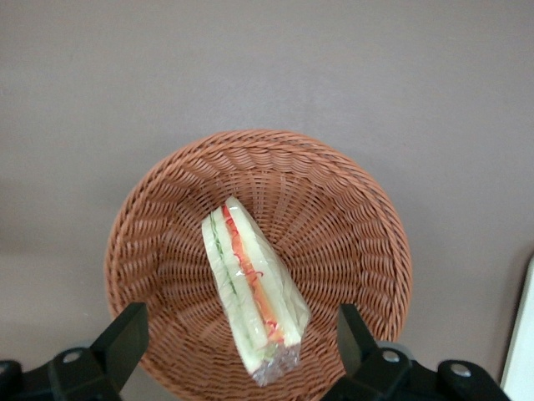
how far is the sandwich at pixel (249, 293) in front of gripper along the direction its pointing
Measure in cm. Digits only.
9.2
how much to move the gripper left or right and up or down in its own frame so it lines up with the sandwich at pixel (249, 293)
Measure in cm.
left by 0.3, down by 3.5
